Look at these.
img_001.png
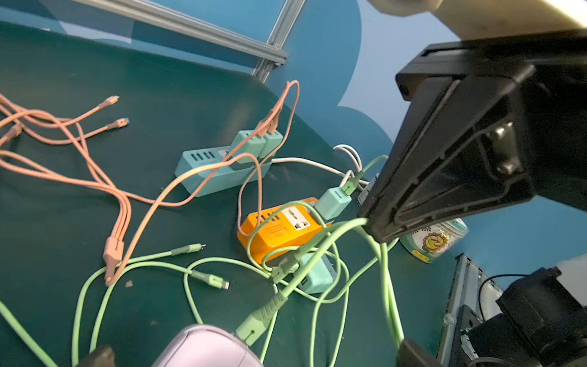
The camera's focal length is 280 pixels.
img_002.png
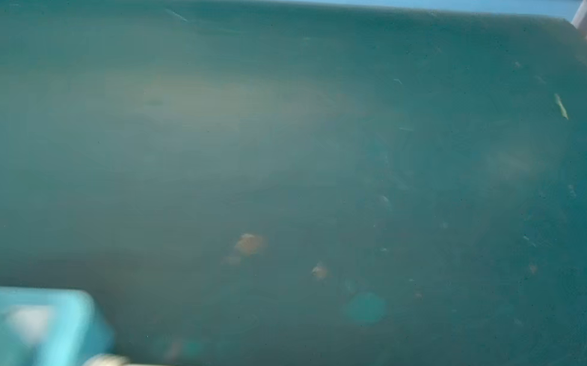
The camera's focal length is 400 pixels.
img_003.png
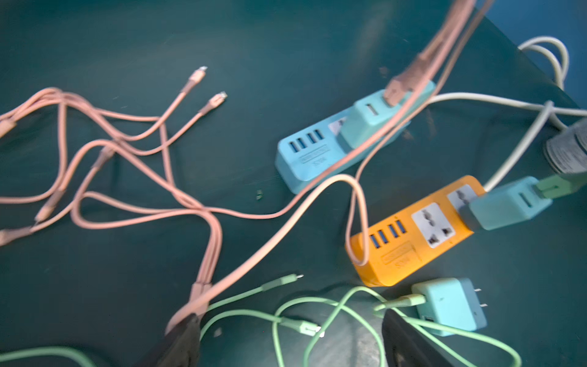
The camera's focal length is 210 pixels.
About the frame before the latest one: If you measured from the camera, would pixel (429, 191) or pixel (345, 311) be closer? pixel (345, 311)
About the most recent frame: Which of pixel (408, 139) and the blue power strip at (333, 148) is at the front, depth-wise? blue power strip at (333, 148)
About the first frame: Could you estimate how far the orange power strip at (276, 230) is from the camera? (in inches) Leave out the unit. 12.5
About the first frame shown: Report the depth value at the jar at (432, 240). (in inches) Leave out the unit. 20.7
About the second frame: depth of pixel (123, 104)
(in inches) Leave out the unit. 11.9
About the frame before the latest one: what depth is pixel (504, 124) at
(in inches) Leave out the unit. 12.5
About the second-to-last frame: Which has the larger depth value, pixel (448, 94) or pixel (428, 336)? pixel (448, 94)
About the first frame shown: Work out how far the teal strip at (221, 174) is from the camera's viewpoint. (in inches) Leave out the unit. 13.1
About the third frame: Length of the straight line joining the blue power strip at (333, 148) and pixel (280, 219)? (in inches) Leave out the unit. 3.4
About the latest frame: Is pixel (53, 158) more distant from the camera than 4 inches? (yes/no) Yes
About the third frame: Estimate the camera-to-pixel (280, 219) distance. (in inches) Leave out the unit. 8.1
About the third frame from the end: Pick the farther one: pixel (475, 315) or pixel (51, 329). pixel (475, 315)
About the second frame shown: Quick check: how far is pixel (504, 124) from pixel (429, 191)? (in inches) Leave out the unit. 4.0
